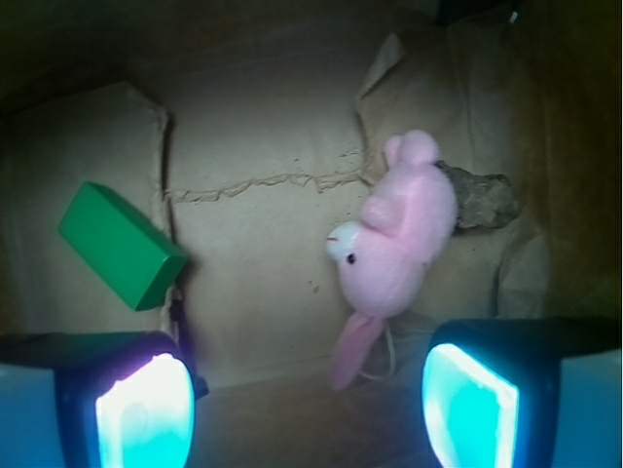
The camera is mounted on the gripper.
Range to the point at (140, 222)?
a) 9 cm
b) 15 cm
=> b
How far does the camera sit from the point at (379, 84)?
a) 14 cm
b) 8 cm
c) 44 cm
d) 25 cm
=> a
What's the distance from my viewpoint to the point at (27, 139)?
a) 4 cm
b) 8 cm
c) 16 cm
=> c
